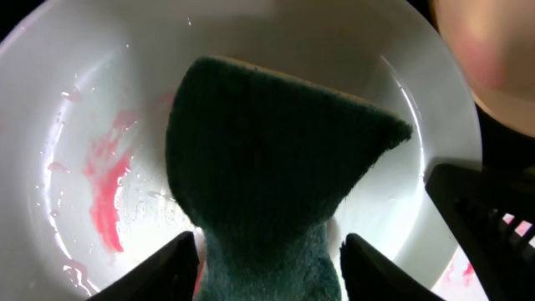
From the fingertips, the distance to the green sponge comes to 4.3 cm.
